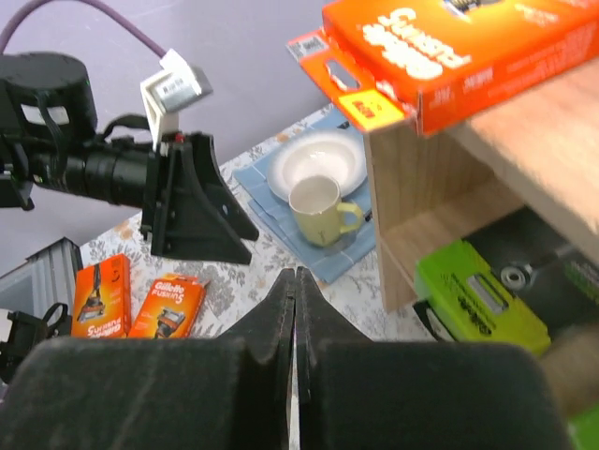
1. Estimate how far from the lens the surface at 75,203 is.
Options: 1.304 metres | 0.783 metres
0.783 metres
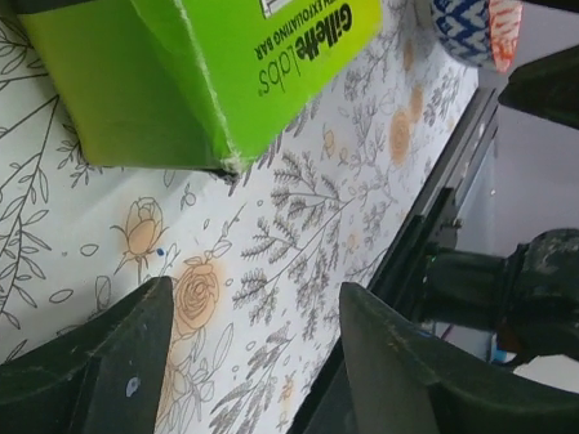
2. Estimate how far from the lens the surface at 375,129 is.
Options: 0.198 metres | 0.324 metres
0.324 metres
